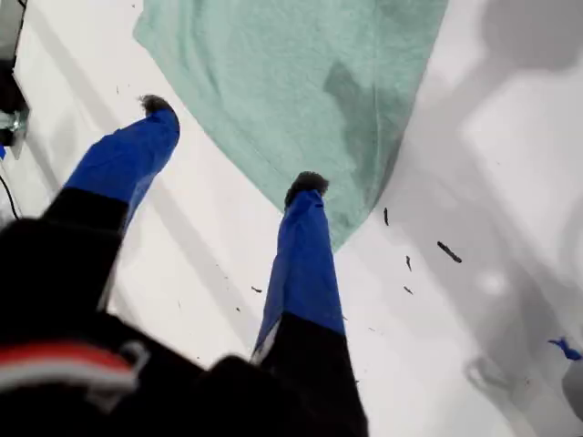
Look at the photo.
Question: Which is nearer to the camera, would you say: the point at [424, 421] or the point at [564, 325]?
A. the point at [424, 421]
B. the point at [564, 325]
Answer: B.

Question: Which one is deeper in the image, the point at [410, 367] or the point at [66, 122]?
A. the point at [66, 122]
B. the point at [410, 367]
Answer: A.

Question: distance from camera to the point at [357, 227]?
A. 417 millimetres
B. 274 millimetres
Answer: B.

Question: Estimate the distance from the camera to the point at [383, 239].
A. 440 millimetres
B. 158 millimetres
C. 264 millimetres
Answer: C.

